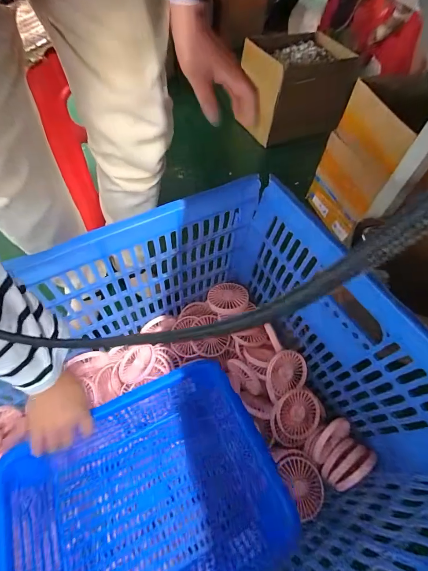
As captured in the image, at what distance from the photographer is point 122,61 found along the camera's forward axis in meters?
0.379

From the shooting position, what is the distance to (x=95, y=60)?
1.224ft

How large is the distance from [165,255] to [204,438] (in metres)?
0.338

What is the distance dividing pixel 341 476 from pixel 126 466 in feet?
1.231

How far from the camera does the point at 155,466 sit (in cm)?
51.6

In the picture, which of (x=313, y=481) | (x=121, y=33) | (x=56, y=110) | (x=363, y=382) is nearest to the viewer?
(x=121, y=33)

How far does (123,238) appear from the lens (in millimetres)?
389

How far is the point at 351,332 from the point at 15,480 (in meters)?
0.540

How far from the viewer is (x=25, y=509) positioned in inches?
16.34

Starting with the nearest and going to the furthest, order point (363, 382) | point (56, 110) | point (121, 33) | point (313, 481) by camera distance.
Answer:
point (121, 33) → point (363, 382) → point (313, 481) → point (56, 110)

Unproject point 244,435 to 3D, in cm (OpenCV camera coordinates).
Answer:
(5.1, 25.3, 48.0)

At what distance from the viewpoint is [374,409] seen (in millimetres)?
439

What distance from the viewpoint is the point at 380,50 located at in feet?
4.551

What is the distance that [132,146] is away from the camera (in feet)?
1.457

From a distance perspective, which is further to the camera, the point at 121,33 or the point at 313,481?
the point at 313,481

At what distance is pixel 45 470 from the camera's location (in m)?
0.458

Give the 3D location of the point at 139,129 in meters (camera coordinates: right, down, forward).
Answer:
(-0.112, -0.235, 0.428)

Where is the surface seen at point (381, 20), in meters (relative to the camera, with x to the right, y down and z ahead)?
(0.815, -1.292, 1.389)

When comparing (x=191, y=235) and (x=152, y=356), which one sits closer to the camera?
(x=191, y=235)

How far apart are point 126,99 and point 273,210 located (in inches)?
10.59

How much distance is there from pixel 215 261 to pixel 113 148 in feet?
0.846

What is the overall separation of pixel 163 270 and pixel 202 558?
1.467ft

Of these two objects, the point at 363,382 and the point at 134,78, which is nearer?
the point at 134,78
